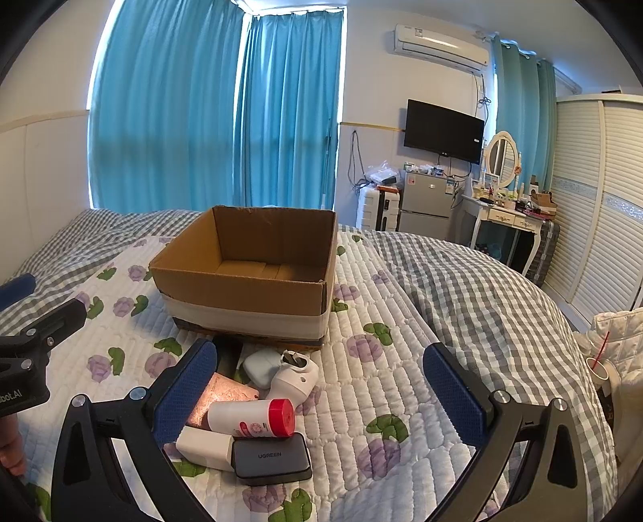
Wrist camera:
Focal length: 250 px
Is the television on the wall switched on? No, its screen is dark.
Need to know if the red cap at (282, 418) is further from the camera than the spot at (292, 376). No
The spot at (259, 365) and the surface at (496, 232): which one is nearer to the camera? spot at (259, 365)
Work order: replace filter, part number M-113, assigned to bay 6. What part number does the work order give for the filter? The part number for the filter is M-113.
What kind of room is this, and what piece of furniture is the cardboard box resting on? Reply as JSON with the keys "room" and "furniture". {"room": "bedroom", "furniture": "bed"}
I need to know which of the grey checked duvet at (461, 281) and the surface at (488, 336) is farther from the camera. grey checked duvet at (461, 281)
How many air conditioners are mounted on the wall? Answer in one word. One
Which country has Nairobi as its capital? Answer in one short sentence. Nairobi is the capital of Kenya.
